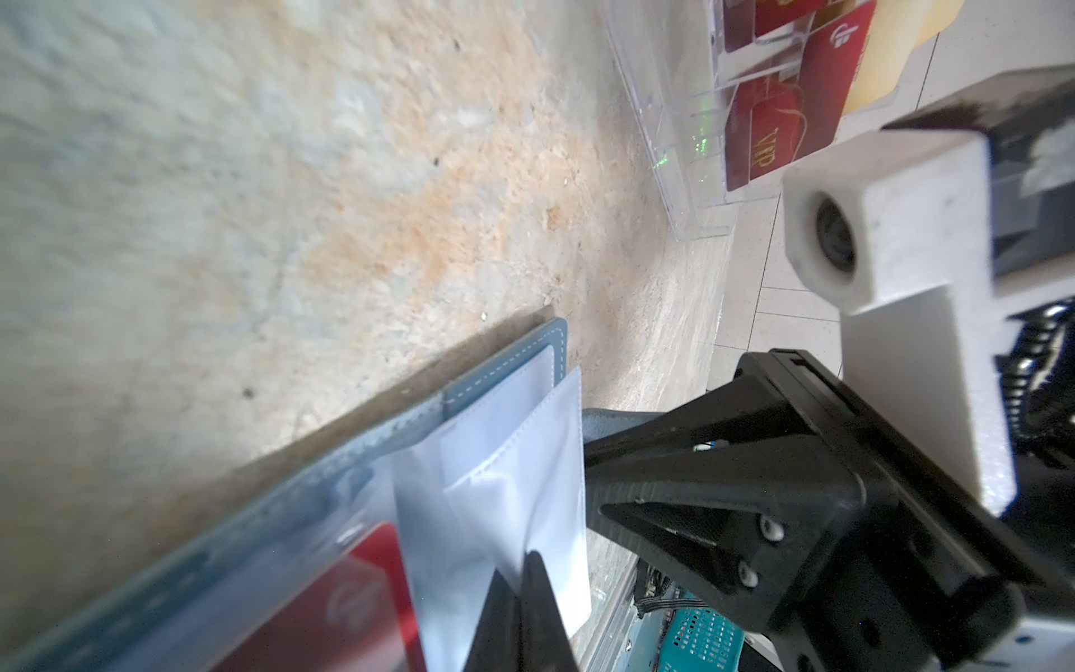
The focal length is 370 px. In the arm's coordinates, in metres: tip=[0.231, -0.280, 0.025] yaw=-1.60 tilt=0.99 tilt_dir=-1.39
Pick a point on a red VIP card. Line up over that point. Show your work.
Red VIP card: pixel (781, 124)
Spot straight below the gripper: (455, 542)
Gap right in the picture ~ 0.189 m
Gap up in the picture ~ 0.129 m
Picture right, in the arm's axes = (cos(yaw), sin(yaw)) = (cos(-1.60), sin(-1.60)) = (-0.029, -1.000)
Picture up, in the arm's axes = (-sin(yaw), cos(yaw)) = (1.000, -0.029)
Move = gap right * picture right + gap up * picture up = 0.189 * (-0.029, -1.000) + 0.129 * (1.000, -0.029) = (0.124, -0.193) m
Goal = tip + move = (0.231, -0.280) + (0.124, -0.193) = (0.355, -0.473) m
Length of the move = sqrt(0.124**2 + (-0.193)**2) = 0.229 m
Lined up before the move (within 0.02 m)? 0.229 >= 0.02, so no
